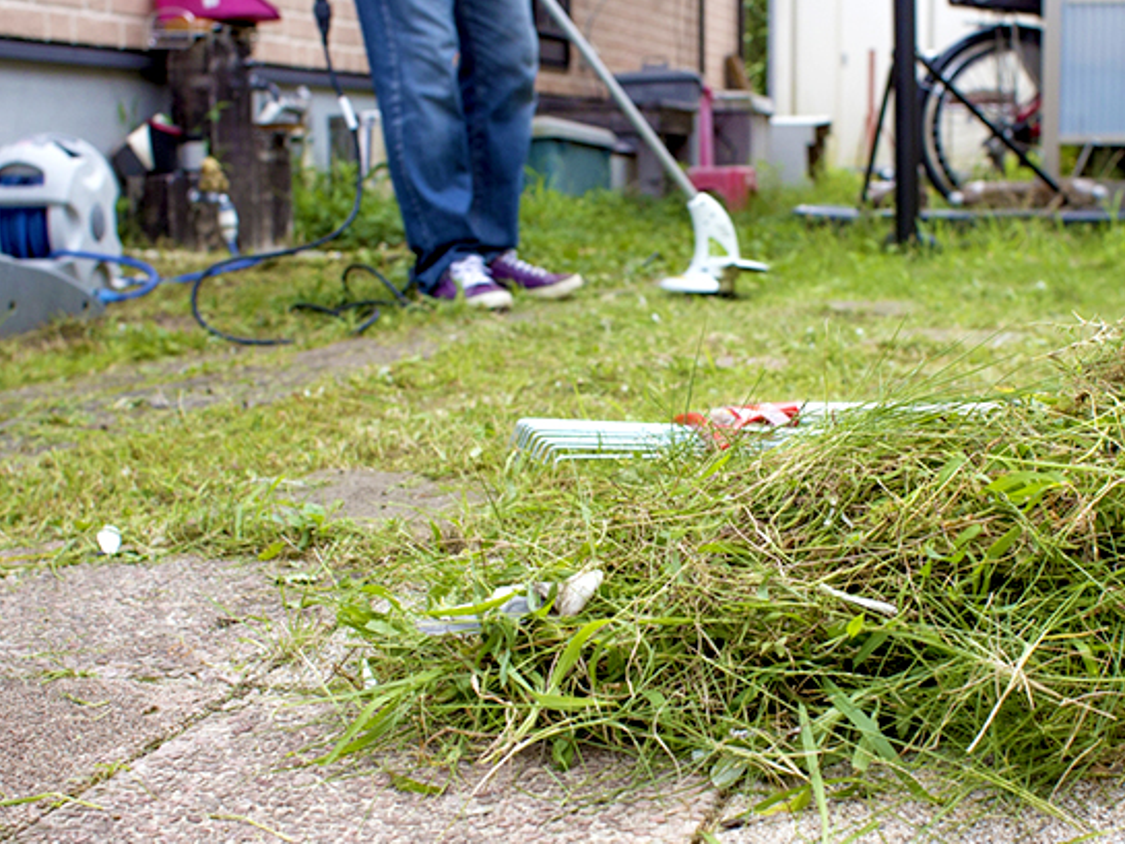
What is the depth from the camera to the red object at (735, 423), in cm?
130.7
